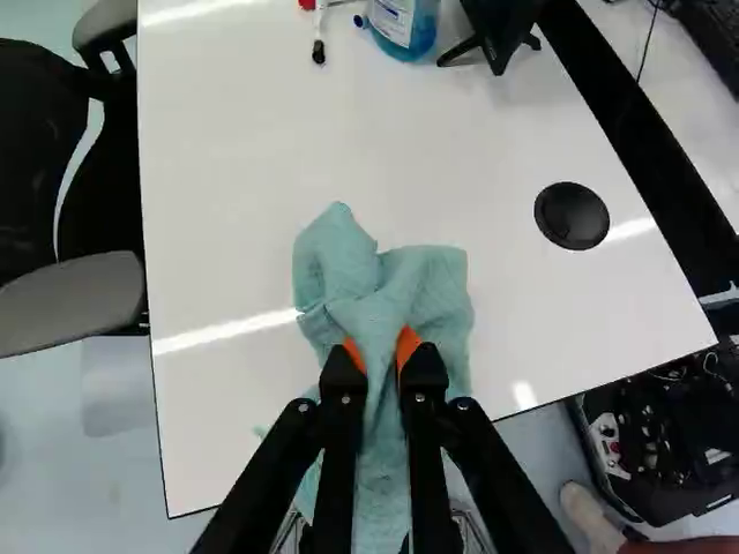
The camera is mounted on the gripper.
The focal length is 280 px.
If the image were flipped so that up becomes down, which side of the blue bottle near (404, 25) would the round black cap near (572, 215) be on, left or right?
right
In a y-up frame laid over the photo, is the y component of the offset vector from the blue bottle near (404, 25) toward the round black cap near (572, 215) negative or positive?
negative
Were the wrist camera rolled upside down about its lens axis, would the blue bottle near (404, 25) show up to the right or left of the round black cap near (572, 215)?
right
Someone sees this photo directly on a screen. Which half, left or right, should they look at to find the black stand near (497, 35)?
right
